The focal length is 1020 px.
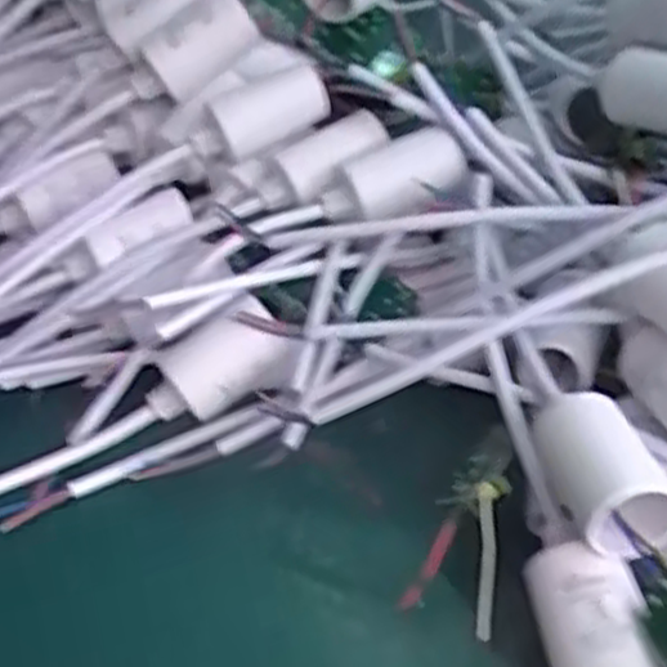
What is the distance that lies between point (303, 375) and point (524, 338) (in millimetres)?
78

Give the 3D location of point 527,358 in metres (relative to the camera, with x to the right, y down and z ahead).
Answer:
(0.065, 0.008, 0.341)

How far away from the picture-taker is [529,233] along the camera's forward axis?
346mm

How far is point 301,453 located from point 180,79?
0.520 feet

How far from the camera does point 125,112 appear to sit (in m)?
0.429

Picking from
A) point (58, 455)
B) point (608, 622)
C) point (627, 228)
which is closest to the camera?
point (608, 622)

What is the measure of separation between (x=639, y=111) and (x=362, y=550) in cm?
19.1

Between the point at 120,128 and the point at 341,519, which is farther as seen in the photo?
the point at 120,128

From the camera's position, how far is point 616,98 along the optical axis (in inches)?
14.25

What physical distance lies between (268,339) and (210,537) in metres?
0.079

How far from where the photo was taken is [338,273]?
389 millimetres

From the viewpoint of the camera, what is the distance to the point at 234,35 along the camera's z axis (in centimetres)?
40.8

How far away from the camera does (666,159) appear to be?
0.356m

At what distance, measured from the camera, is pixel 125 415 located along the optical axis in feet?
1.228

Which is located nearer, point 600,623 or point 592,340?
point 600,623

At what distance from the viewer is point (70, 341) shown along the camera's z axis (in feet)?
1.360

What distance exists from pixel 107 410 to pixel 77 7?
0.211m

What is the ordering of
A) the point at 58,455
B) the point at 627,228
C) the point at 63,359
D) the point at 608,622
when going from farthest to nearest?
the point at 63,359 > the point at 58,455 > the point at 627,228 > the point at 608,622

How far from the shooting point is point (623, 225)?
1.049 ft

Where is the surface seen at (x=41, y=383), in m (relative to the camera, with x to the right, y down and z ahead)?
(-0.119, 0.020, 0.414)

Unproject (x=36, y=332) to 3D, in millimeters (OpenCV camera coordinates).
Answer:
(-122, 0, 415)

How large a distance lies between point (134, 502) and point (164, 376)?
4.7cm

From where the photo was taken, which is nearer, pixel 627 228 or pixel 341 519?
pixel 627 228
